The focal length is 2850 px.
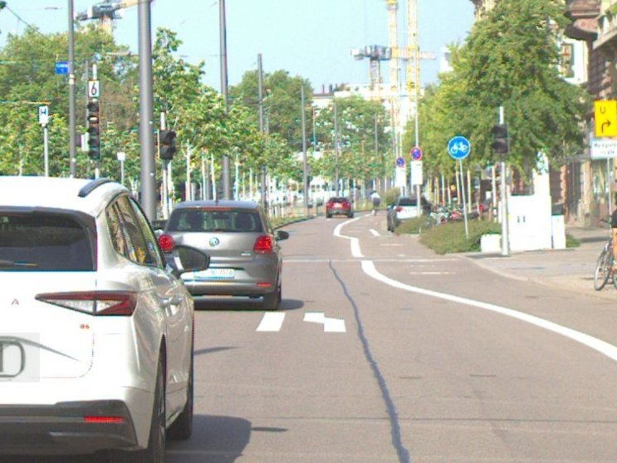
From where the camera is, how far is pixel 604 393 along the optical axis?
2191 centimetres

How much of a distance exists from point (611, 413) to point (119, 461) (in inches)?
296

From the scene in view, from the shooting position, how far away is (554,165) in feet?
259

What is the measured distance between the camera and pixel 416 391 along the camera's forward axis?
21822 mm

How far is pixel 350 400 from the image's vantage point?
21008 mm

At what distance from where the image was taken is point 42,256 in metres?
13.4

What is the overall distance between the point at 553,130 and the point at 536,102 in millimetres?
898

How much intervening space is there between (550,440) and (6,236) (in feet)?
18.4

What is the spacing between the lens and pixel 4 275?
43.4ft

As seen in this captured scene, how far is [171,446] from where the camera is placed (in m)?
13.8

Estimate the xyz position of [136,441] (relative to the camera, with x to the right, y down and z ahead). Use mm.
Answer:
(-802, 978, 13289)

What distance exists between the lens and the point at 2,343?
13195mm

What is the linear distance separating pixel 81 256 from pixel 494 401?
8040 mm

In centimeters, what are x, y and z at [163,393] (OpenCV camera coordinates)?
(-70, 77, 1360)

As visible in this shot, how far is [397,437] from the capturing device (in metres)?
17.9

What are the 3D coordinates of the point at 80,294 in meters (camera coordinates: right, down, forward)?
(-1.07, 0.29, 13.28)
